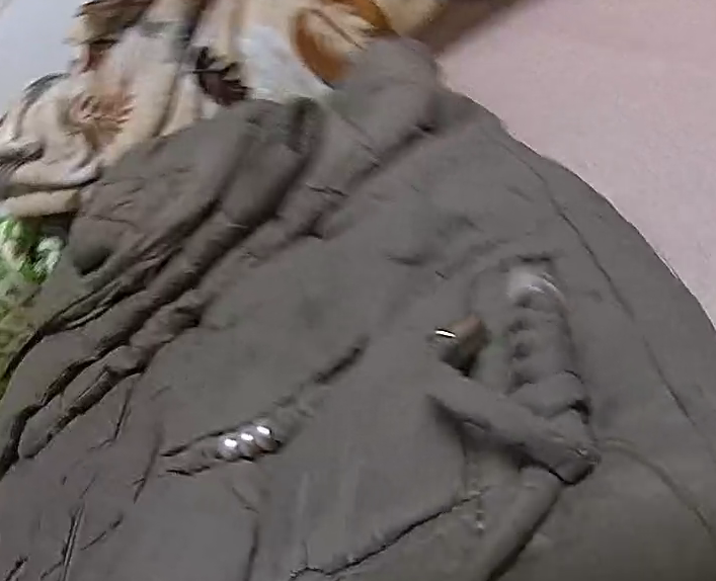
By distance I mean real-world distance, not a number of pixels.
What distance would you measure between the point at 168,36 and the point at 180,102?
3.85 inches

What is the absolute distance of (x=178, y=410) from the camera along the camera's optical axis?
293mm

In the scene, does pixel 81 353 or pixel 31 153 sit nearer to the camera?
pixel 81 353

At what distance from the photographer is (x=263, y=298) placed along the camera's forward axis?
0.322m

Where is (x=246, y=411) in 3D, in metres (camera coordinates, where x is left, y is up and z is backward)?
(0.046, -0.049, -0.249)

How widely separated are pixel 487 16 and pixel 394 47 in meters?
0.229

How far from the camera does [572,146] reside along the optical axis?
0.959ft

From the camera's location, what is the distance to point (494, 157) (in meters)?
0.259

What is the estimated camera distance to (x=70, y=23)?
904 millimetres

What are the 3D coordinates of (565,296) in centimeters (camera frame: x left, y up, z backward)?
(-5.8, 0.0, -16.9)

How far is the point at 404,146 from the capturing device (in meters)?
0.348

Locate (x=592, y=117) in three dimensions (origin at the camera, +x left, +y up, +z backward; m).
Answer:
(-0.119, 0.095, -0.302)

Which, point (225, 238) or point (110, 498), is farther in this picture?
point (225, 238)

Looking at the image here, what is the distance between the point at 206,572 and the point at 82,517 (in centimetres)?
12.6

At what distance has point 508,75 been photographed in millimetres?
433

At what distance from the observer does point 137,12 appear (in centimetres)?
76.1

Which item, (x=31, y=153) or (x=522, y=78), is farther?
(x=31, y=153)

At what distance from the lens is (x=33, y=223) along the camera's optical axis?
74.2 centimetres

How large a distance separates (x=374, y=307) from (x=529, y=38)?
351 millimetres

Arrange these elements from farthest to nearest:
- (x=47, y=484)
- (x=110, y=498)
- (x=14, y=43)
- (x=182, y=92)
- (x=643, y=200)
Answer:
(x=14, y=43)
(x=182, y=92)
(x=47, y=484)
(x=110, y=498)
(x=643, y=200)

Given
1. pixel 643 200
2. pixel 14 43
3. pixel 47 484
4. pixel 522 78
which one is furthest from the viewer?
pixel 14 43

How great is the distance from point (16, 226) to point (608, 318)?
756mm

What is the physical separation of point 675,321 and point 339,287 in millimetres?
157
